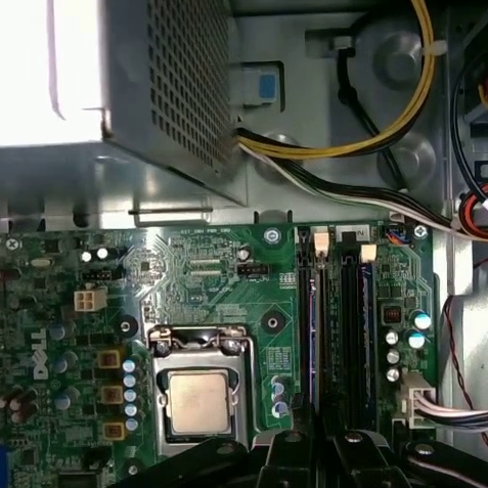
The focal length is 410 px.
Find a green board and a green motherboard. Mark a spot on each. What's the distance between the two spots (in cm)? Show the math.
Green board: pixel (176, 278), depth: about 20.4 cm
Green motherboard: pixel (115, 333), depth: about 20.6 cm
Difference across the image: about 4.2 cm
Depth difference = 20.6 - 20.4 = 0.2 cm
Distance = sqrt(difference across the image^2 + depth difference^2) = sqrt(4.2^2 + 0.2^2) = 4.2 cm
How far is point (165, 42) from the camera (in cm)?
8.8
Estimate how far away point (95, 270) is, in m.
0.202
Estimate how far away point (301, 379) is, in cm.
19.9
